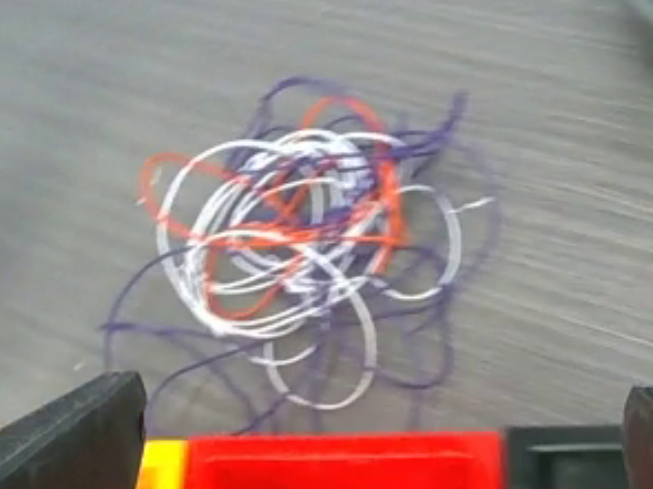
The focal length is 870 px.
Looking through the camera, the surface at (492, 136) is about 0.459 meters away.
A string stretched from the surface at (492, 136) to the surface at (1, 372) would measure 0.291 meters.
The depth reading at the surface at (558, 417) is 0.373 meters.
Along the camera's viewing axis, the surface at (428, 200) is 0.450 meters out.
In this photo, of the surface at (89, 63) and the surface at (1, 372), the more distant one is the surface at (89, 63).
